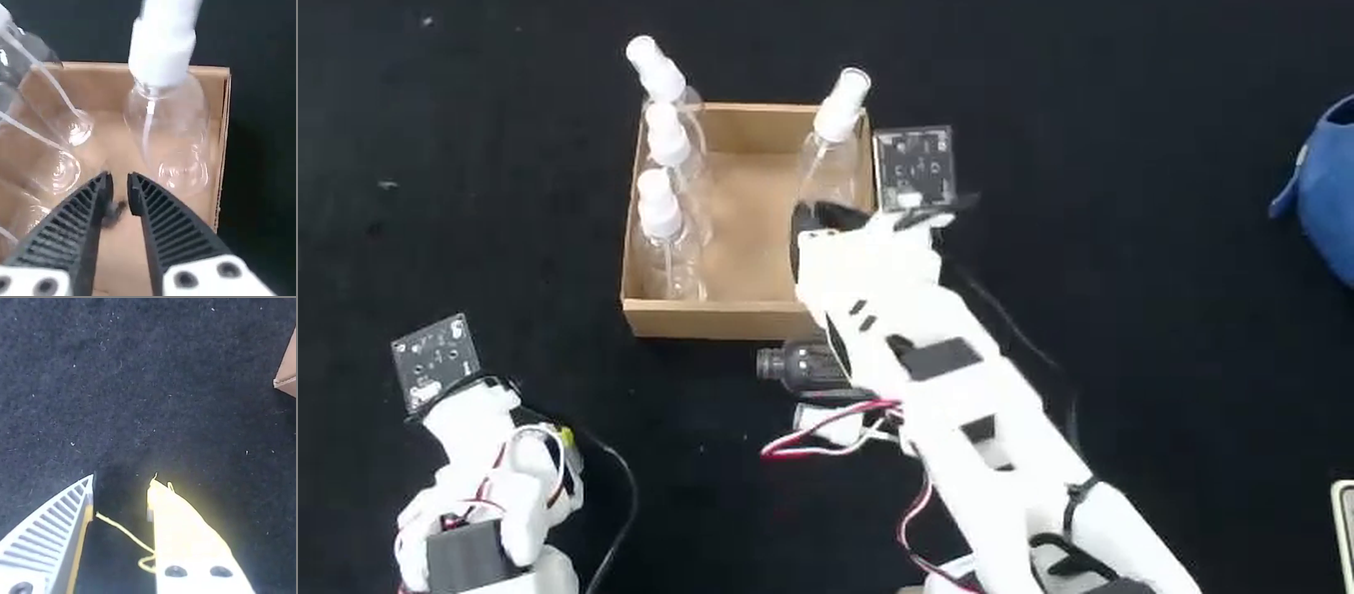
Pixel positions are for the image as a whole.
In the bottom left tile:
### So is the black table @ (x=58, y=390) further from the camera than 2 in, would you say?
yes

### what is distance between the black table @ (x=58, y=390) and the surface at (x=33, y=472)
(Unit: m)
0.041 m

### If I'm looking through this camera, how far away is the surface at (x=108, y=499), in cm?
13.5 cm

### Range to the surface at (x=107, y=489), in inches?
5.3 in

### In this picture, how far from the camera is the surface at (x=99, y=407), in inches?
5.4 in

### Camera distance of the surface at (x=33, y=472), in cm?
13.0 cm

